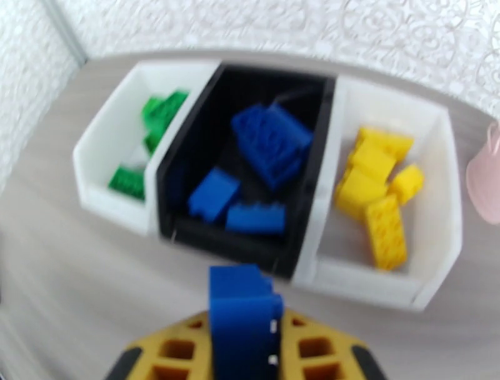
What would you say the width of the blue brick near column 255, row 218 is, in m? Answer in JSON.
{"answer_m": 0.024}
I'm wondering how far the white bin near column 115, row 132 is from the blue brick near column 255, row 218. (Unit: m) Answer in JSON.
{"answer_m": 0.199}
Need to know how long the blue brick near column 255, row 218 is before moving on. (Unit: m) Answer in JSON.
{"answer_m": 0.049}
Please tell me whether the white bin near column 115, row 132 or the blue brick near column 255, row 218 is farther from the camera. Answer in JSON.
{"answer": "white bin"}
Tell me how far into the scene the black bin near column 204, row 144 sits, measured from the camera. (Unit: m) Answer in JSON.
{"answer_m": 0.247}
